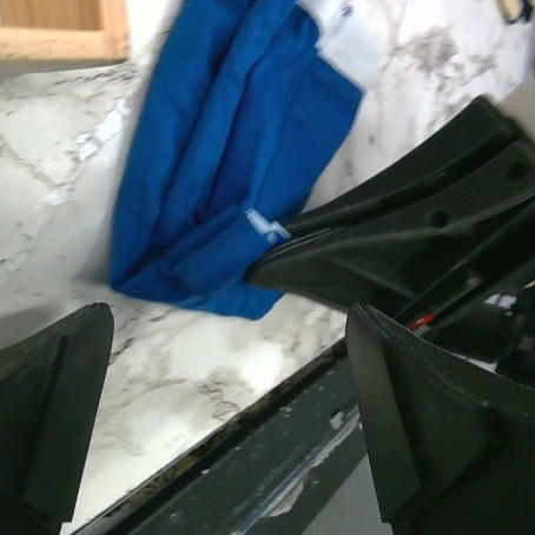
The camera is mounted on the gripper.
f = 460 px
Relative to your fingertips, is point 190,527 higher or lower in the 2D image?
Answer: lower
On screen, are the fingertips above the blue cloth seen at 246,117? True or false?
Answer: false
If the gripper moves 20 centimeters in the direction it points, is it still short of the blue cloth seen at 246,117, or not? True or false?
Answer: false
